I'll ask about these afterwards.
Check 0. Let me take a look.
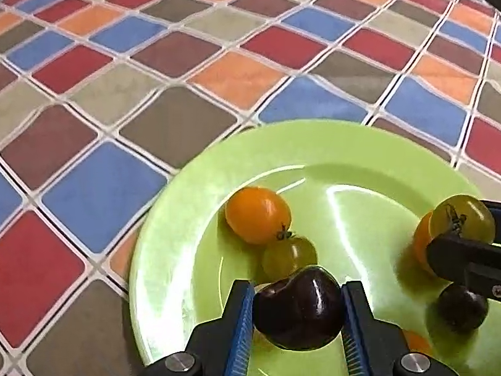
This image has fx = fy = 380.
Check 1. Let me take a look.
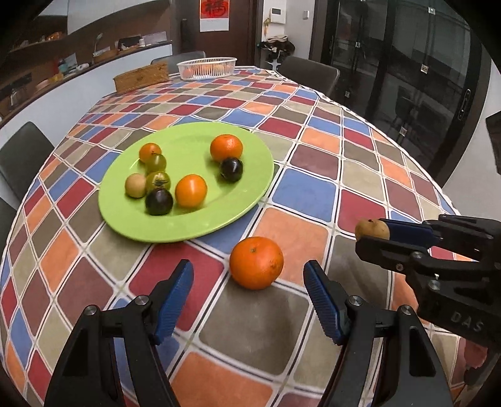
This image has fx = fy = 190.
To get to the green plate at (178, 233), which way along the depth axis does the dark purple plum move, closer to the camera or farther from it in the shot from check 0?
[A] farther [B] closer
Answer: [A]
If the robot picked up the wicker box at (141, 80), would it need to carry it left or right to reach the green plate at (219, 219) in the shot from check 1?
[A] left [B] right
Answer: [B]
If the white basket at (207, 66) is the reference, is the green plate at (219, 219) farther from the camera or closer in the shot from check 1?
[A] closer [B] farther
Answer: [A]
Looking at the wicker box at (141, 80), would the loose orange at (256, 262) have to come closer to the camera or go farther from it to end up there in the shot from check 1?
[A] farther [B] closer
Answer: [A]
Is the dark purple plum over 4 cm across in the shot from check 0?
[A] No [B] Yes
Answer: [A]
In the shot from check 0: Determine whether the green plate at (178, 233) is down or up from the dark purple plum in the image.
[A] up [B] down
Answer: [A]
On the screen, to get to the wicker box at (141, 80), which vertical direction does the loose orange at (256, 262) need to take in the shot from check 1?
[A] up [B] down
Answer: [A]
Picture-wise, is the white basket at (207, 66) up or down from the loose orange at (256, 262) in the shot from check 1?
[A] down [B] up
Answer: [B]
